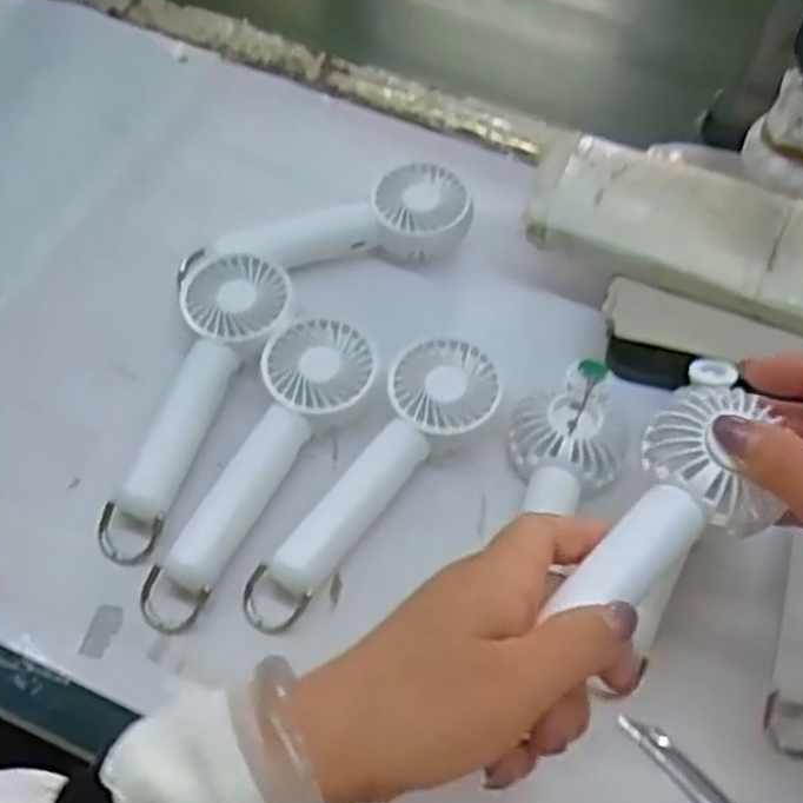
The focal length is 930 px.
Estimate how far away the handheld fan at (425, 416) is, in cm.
43.6
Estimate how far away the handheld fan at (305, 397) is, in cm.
43.5
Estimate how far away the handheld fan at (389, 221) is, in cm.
51.9
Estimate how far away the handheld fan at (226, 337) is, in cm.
45.8
